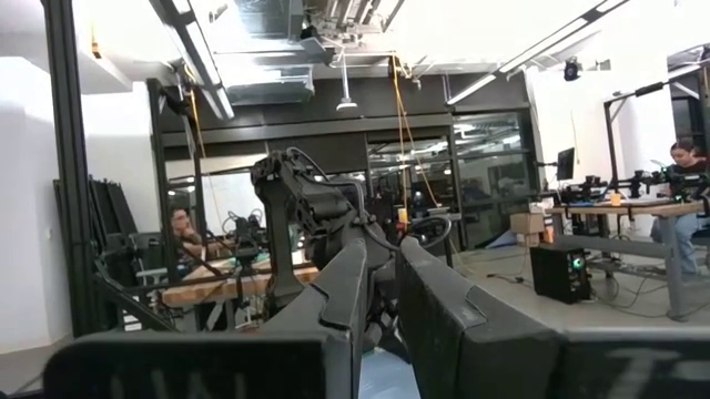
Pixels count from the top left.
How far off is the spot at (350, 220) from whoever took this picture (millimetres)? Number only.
471
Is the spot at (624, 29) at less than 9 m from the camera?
Yes
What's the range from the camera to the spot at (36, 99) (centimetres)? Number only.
314.1
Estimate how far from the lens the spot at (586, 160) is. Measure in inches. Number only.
148.6
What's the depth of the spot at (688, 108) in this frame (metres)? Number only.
3.416
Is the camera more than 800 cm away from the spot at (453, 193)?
No
